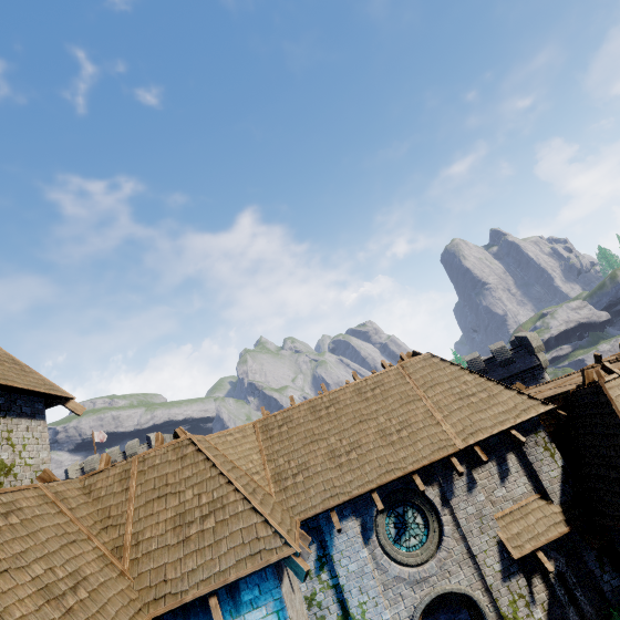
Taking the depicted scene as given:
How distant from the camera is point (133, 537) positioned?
8250 millimetres

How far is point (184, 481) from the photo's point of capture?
29.9ft

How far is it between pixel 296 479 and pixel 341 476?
4.63ft

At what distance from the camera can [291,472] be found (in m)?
11.4

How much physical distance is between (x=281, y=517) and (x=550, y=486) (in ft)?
27.2

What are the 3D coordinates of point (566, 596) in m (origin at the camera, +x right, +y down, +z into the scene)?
(7.15, 8.00, 10.09)

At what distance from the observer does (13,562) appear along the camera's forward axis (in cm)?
593

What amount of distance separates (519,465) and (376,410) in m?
4.67

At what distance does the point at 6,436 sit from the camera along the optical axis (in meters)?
9.66

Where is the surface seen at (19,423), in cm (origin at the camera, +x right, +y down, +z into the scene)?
(-831, 328, 1028)

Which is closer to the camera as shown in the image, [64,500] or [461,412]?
[64,500]

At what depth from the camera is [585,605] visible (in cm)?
1002

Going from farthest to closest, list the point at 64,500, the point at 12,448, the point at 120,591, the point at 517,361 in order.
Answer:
1. the point at 517,361
2. the point at 12,448
3. the point at 64,500
4. the point at 120,591

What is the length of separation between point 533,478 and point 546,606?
3194 mm

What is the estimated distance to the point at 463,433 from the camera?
11344mm

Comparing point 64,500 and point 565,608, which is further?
point 565,608

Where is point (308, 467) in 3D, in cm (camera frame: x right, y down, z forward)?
(-5, 505, 1141)

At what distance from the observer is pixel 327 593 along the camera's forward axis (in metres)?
10.1

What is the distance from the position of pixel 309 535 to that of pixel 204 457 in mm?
4016

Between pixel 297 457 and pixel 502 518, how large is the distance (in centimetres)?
641

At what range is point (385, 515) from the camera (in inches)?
427

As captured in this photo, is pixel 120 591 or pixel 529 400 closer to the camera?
pixel 120 591

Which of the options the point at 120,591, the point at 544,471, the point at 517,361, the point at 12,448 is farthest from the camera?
the point at 517,361
